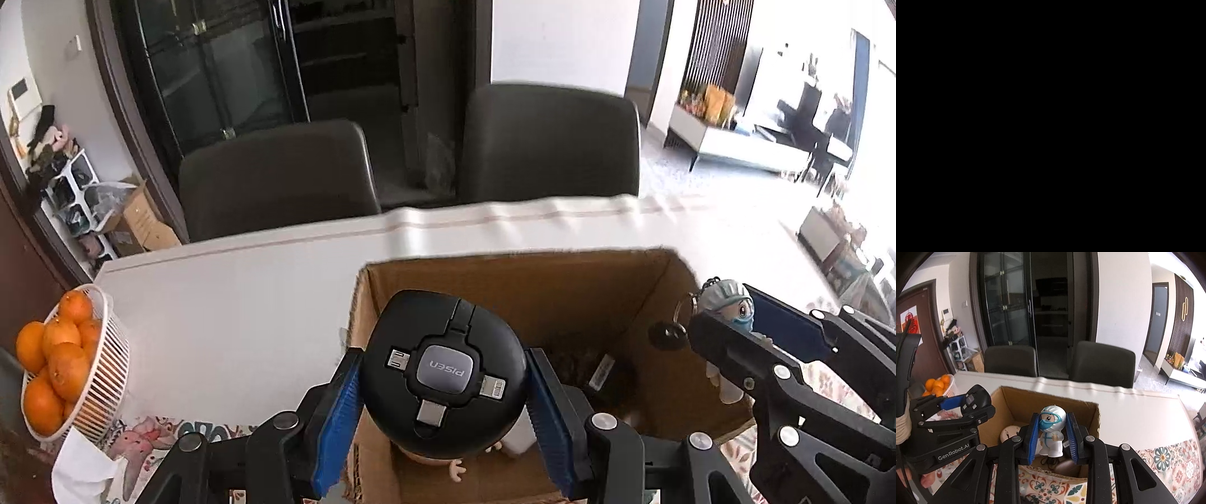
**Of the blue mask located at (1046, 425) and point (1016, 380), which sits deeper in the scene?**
point (1016, 380)

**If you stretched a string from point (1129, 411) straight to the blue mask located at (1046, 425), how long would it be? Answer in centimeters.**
40.6 cm

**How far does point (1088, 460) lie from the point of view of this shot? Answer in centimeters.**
6.3 cm

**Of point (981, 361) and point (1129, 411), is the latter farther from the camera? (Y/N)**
N

